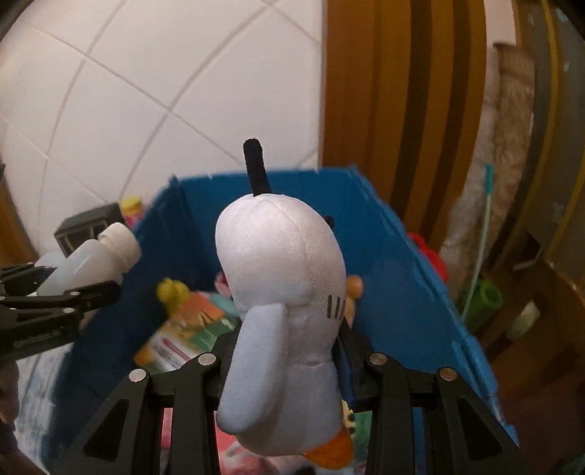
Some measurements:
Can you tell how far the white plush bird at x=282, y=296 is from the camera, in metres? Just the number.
0.077
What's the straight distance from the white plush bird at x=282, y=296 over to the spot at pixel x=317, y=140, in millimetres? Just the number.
677
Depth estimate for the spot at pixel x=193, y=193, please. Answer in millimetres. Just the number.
497
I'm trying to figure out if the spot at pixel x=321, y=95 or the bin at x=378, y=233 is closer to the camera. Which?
bin at x=378, y=233
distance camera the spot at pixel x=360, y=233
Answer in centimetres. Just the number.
42.4
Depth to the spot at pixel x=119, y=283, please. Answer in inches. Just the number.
6.2
